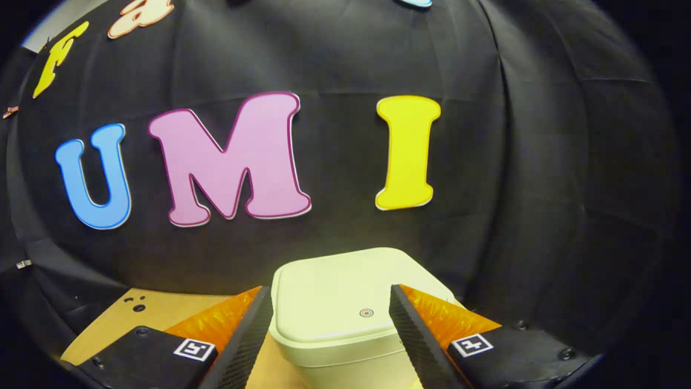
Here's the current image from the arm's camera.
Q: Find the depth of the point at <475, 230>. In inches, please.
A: 26.4 in.
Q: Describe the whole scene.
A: A gripper with black and orange fingers is positioned around a pale container with rounded corners, which stands on a light wooden-looking surface. Behind it hangs a black fabric backdrop decorated with colourful letters, including a blue U, a pink-purple M and a yellow I. More letters are partly visible near the top.
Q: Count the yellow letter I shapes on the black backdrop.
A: There is one yellow letter I.
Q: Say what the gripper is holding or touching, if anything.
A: The gripper's jaws are around a pale, lidded container, though it isn't clear whether they are touching it.
